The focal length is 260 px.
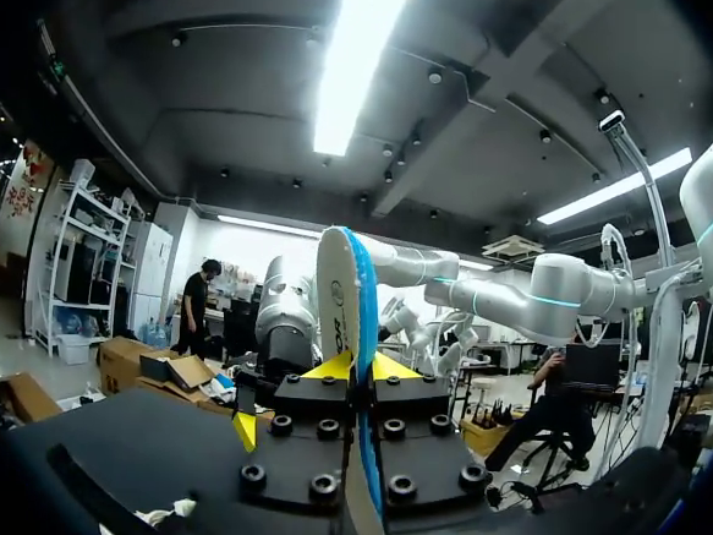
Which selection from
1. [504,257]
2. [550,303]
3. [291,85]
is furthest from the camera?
[504,257]

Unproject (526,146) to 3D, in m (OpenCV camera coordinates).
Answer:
(2.267, -1.607, 2.628)

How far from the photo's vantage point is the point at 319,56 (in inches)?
74.93

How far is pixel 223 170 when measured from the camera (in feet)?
13.421

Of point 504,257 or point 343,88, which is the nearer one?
point 343,88

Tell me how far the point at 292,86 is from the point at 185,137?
2.185 metres

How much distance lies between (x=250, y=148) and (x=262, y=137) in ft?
1.309

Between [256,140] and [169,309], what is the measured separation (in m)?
3.224

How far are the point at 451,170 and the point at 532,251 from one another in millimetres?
2438

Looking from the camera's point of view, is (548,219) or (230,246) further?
(230,246)

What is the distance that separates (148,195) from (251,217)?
7.517ft

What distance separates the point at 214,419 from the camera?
0.530 metres

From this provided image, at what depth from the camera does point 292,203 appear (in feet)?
14.738

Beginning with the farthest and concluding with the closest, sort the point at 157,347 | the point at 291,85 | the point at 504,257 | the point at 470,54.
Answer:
the point at 504,257 > the point at 157,347 > the point at 291,85 > the point at 470,54

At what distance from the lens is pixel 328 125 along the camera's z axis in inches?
71.07

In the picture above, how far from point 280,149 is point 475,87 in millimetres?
2853

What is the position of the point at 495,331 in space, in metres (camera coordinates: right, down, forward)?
(3.172, 1.481, 5.180)

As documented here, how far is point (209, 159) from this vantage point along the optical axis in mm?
3735

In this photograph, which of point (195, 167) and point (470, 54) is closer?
point (470, 54)

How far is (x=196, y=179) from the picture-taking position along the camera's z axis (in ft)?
13.651

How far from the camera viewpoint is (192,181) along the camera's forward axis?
13.581 ft

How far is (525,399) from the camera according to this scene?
276.4 centimetres

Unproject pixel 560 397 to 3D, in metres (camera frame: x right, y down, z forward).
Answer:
(1.369, 0.898, 1.171)
